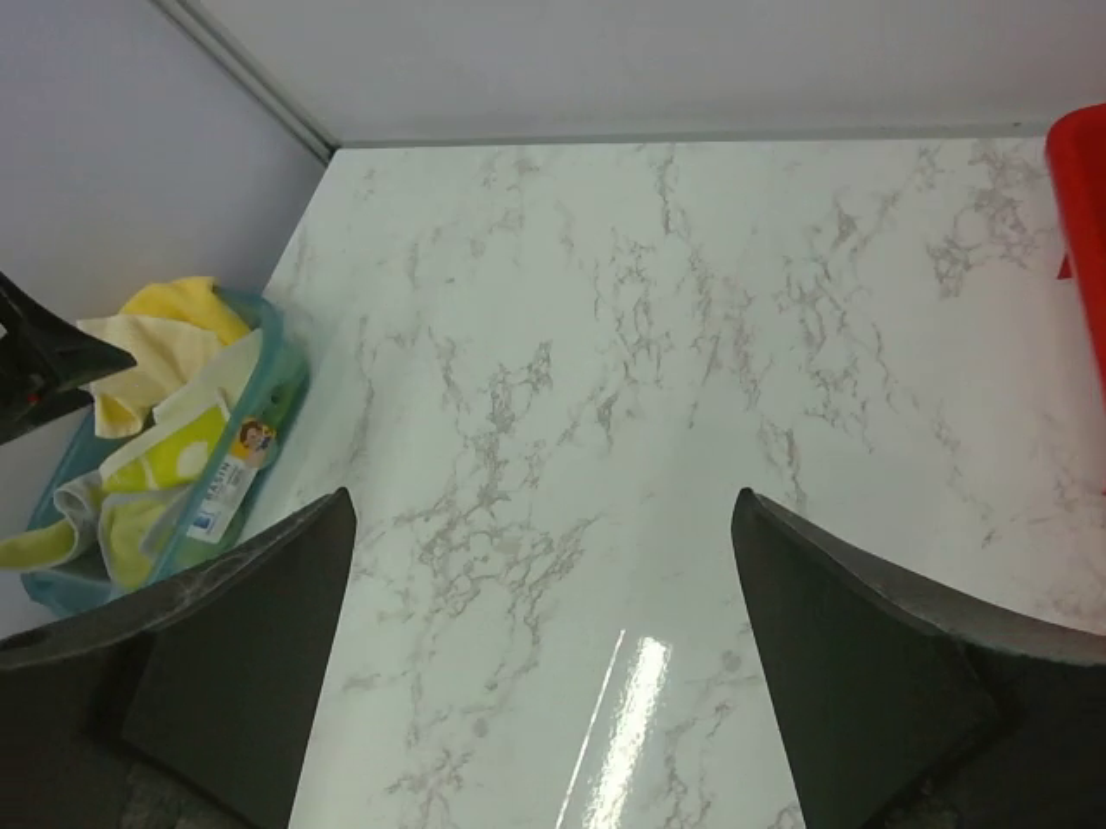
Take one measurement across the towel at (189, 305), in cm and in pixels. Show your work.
Actual size ≈ 5.1 cm
Endpoints: (185, 321), (198, 277)
Size in the image = √((198 − 185)² + (321 − 277)²) = 46 px
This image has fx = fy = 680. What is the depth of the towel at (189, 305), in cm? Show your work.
Distance from the camera = focal length × actual size / size in the image = 680 × 5.1 / 46 = 75.4 cm
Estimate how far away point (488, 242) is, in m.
0.690
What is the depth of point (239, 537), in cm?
69.0
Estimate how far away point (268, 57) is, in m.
0.781
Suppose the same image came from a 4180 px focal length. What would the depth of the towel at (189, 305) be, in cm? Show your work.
Distance from the camera = focal length × actual size / size in the image = 4180 × 5.1 / 46 = 463.4 cm
